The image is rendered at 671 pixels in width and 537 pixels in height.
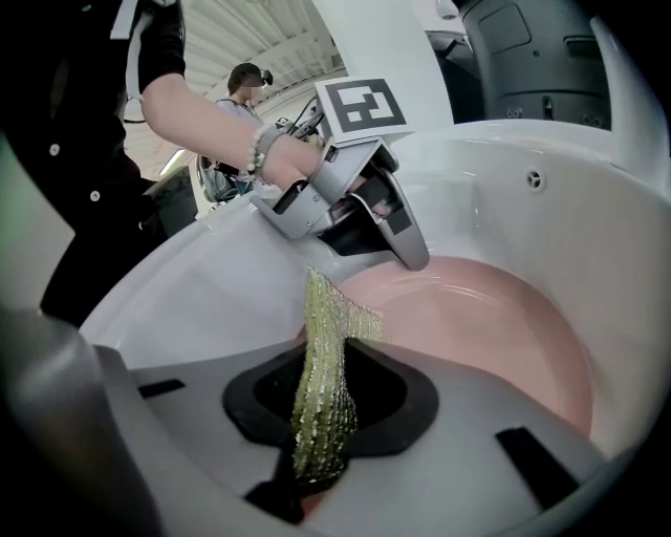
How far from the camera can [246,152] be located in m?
0.127

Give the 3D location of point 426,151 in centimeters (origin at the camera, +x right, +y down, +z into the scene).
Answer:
(20.5, -25.6, 28.4)

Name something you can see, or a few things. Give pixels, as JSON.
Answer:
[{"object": "yellow-green scrubber", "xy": [321, 388]}]

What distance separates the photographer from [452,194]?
19.1 centimetres

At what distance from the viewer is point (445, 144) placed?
0.734 ft

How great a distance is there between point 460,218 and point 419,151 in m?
0.221

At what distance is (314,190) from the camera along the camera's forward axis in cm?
11.8

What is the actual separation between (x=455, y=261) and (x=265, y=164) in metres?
0.218

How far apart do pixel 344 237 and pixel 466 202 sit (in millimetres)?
195

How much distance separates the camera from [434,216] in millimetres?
208

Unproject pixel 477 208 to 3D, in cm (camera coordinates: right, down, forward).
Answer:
(21.1, -8.4, 18.0)

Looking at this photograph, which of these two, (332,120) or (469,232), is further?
(469,232)

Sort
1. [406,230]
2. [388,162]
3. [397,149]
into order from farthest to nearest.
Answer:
[397,149] > [406,230] > [388,162]

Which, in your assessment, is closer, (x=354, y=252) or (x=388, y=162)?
(x=388, y=162)

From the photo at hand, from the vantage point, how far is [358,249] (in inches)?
7.08

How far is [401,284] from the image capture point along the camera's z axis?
0.540 ft

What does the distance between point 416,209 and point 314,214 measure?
16.5 centimetres

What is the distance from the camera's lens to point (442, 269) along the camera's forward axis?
15.3 cm
